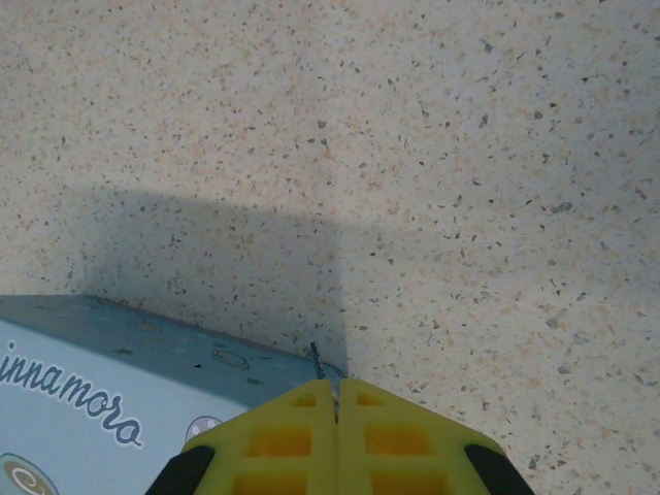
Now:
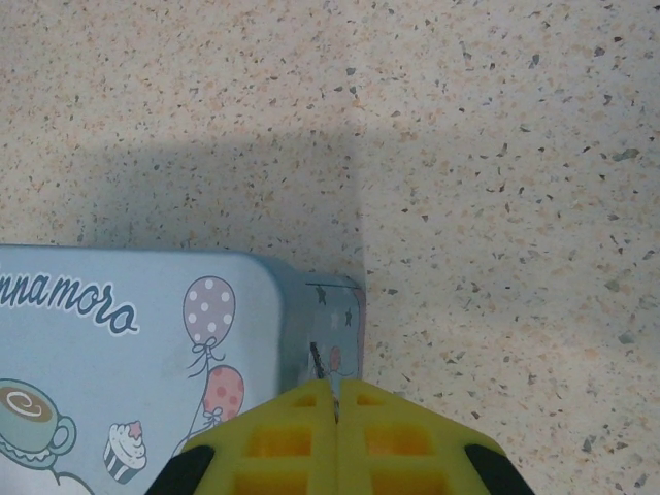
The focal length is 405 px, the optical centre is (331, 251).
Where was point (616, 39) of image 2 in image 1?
[551, 105]
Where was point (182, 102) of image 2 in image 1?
[165, 148]
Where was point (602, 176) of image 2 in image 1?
[542, 226]
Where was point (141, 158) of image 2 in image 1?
[128, 199]
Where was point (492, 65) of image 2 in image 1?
[447, 123]
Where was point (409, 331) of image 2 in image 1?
[379, 364]
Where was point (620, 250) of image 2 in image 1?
[558, 291]
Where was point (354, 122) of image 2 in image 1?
[325, 171]
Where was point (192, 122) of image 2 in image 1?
[175, 167]
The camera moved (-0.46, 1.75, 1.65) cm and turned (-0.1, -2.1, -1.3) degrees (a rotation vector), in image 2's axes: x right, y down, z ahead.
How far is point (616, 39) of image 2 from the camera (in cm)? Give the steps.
Match in image 1: (551, 105)
Lens distortion: small
Without the rotation = (551, 105) rotated by (0.1, 2.1, 1.3) degrees = (574, 106)
Disparity in y = 106 - 39 = 67 px
Pixels from centre = 106 - 251 = -145 px
Depth = (focal length × move down - pixels from centre × move ahead) / disparity = (405 × 1.75 - (-145) × 1.65) / 67 = (708.75 - (-239.25)) / 67 = 948 / 67 = 14.1 cm
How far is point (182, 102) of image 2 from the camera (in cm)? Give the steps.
Match in image 1: (165, 148)
Lens distortion: small
Without the rotation = (165, 148) rotated by (0.1, 2.1, 1.3) degrees = (184, 145)
Disparity in y = 145 - 102 = 43 px
Pixels from centre = 145 - 251 = -106 px
Depth = (focal length × move down - pixels from centre × move ahead) / disparity = (405 × 1.75 - (-106) × 1.65) / 43 = (708.75 - (-174.9)) / 43 = 883.65 / 43 = 20.6 cm
